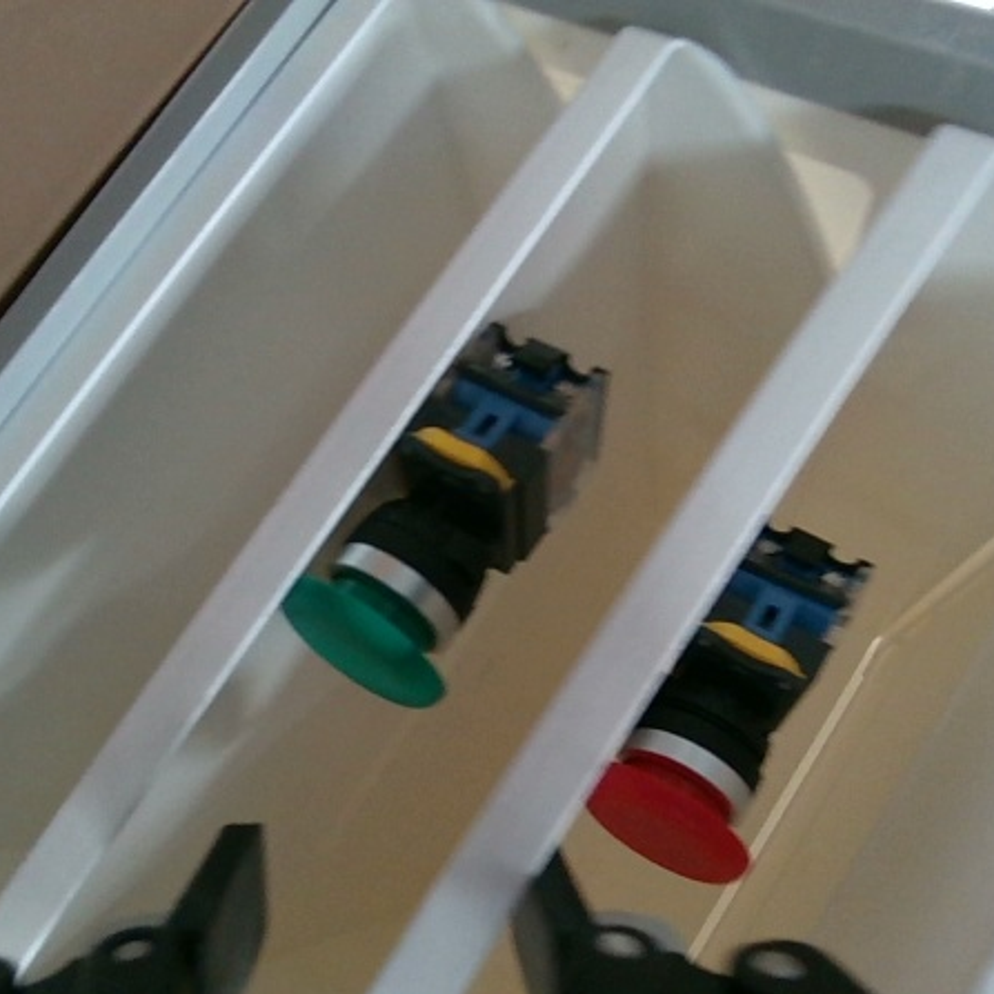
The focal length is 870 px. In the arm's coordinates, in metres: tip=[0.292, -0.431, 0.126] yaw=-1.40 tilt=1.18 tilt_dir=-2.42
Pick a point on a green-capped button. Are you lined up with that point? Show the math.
Green-capped button: at (365, 641)
Spot straight below the gripper: (62, 598)
Gap right in the image ≈ 0.027 m
Gap up in the image ≈ 0.022 m, ignoring height (the point only appears below the landing spot because of the viewpoint)
Image right, in the arm's axes = (cos(yaw), sin(yaw)) = (cos(-1.40), sin(-1.40)) = (0.170, -0.985)
Image up, in the arm's axes = (-sin(yaw), cos(yaw)) = (0.985, 0.170)
Move = gap right × image right + gap up × image up = 0.027 × (0.170, -0.985) + 0.022 × (0.985, 0.170) = (0.026, -0.023) m
Target = tip + move = (0.292, -0.431) + (0.026, -0.023) = (0.318, -0.454) m
Distance to move = √(0.026² + (-0.023)²) = 0.035 m
Lined up (within 0.02 m)? 0.035 ≥ 0.02, so no
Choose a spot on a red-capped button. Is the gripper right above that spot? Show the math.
Red-capped button: at (668, 812)
Spot straight below the gripper: (62, 598)
Gap right in the image ≈ 0.043 m
Gap up in the image ≈ -0.003 m
Image right, in the arm's axes = (cos(yaw), sin(yaw)) = (cos(-1.40), sin(-1.40)) = (0.170, -0.985)
Image up, in the arm's axes = (-sin(yaw), cos(yaw)) = (0.985, 0.170)
Move = gap right × image right + gap up × image up = 0.043 × (0.170, -0.985) + (-0.003) × (0.985, 0.170) = (0.004, -0.043) m
Target = tip + move = (0.292, -0.431) + (0.004, -0.043) = (0.296, -0.474) m
Distance to move = √(0.004² + (-0.043)²) = 0.043 m
Lined up (within 0.02 m)? 0.043 ≥ 0.02, so no
